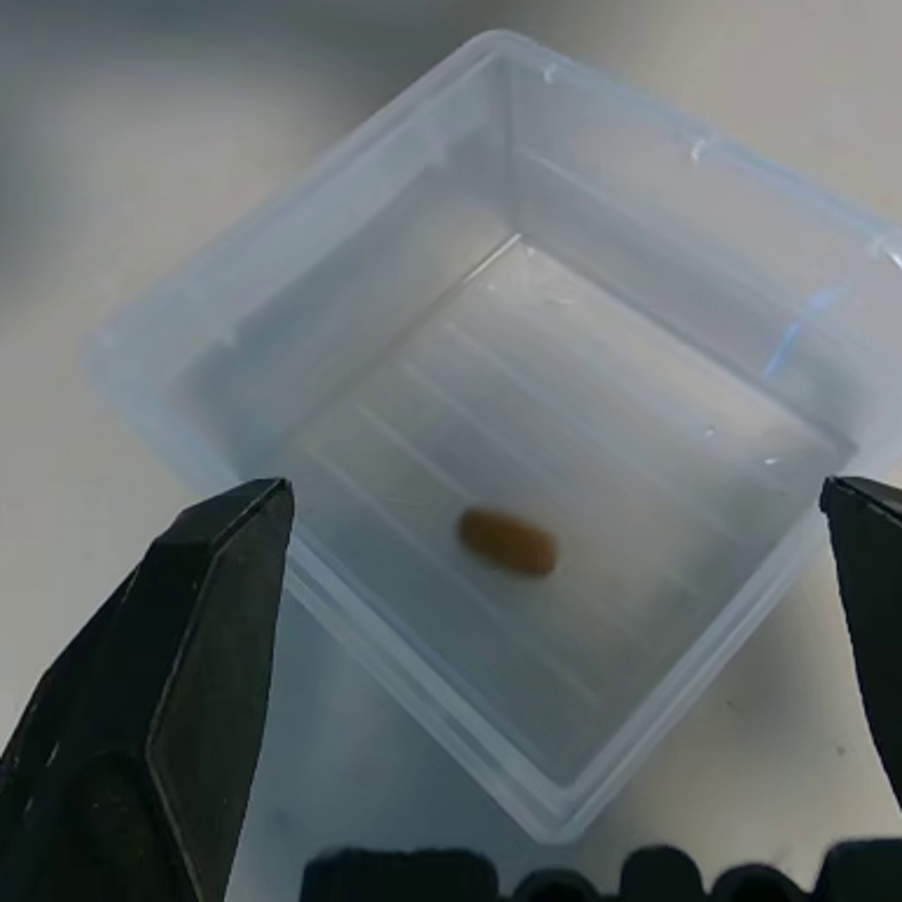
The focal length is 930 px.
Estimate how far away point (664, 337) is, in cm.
19.4
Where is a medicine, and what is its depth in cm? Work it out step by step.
Pixel: (508, 540)
Opposite edges: (458, 524), (555, 559)
Size in the image = sqrt((555 - 458)**2 + (559 - 524)**2) = 103 px
True size ~ 2.0 cm
Distance = focal length * true size / size in the image = 930 * 2.0 / 103 = 18.1 cm
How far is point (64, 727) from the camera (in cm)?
7.5
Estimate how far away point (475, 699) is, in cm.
15.8
